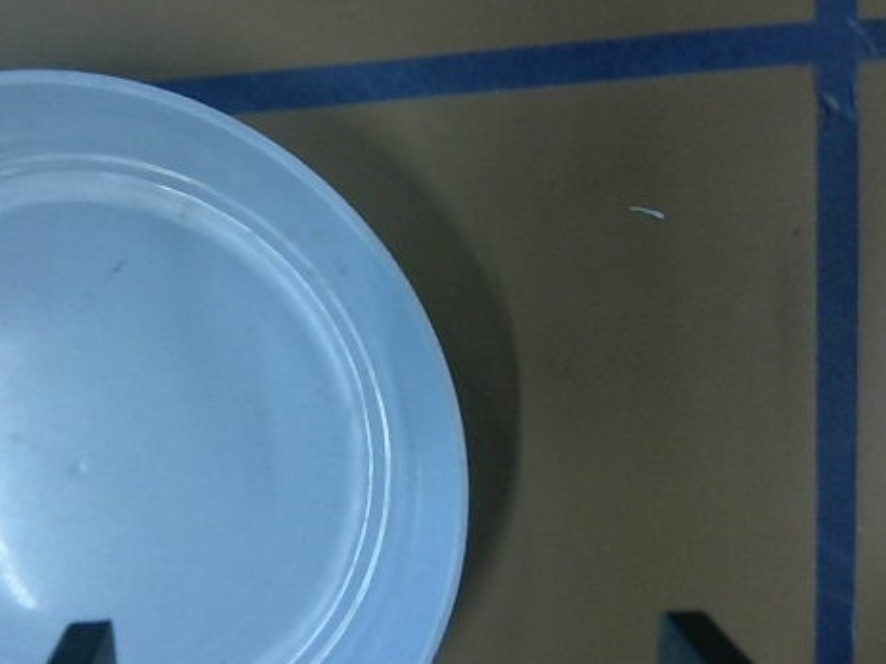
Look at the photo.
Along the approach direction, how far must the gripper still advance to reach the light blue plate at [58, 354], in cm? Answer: approximately 7.5 cm
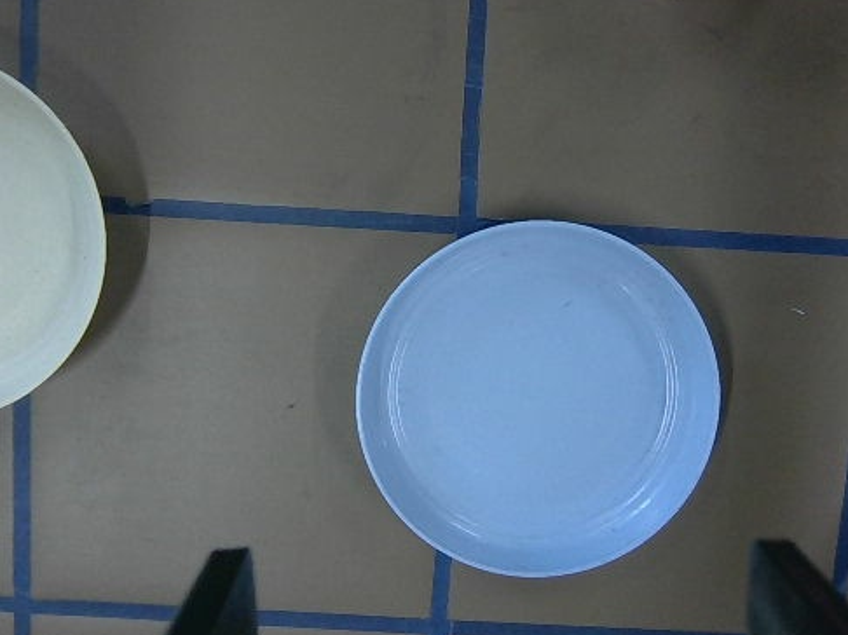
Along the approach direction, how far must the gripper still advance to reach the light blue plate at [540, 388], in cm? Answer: approximately 30.5 cm
